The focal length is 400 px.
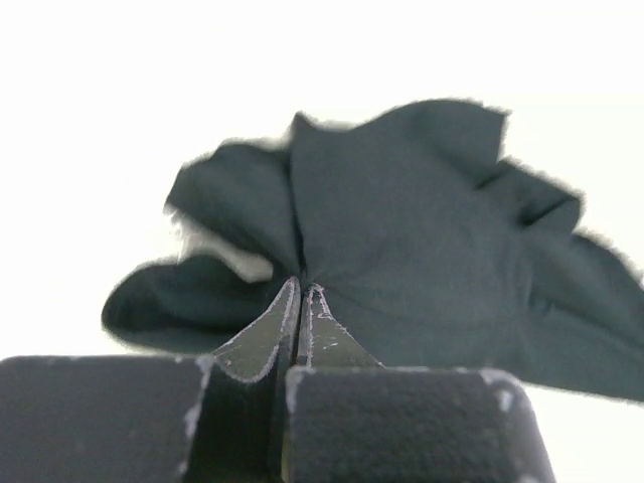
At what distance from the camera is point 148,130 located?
28.3 cm

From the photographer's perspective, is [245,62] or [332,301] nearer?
[332,301]

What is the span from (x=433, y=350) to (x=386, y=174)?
13.4cm

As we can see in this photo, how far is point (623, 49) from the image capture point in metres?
0.512

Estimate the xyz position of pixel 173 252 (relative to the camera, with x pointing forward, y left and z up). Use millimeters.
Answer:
(299, 112, -6)

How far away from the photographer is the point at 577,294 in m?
0.314

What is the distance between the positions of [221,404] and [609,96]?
0.646m

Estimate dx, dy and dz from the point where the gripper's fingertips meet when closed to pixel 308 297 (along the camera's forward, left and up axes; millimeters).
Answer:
(-25, -2, 1)

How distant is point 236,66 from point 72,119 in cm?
12.3

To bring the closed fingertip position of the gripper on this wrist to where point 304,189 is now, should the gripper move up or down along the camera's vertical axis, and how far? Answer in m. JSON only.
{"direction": "up", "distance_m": 0.056}

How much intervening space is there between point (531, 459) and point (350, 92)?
354mm

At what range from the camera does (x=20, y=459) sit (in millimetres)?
29

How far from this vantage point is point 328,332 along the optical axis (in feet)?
0.310

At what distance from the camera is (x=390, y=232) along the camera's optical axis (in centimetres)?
28.5

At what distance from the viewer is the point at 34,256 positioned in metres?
0.261

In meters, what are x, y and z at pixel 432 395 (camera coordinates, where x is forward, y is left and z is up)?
(0.032, -0.009, -0.012)

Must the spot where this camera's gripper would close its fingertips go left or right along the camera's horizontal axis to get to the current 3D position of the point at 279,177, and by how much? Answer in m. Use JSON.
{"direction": "left", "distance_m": 0.023}

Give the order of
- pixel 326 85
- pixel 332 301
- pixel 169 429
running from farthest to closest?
pixel 326 85, pixel 332 301, pixel 169 429

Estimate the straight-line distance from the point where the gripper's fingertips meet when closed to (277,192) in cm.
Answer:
13.2

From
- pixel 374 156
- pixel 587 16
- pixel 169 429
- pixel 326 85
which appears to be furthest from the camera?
pixel 587 16

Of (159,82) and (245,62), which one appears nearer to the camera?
(159,82)

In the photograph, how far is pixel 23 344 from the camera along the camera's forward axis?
0.264 metres

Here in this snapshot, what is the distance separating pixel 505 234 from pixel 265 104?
0.221m

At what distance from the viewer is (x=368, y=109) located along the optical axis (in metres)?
0.360

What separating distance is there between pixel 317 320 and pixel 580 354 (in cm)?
31.4

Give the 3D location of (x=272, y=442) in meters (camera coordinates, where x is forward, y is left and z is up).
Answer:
(0.062, 0.008, -0.031)
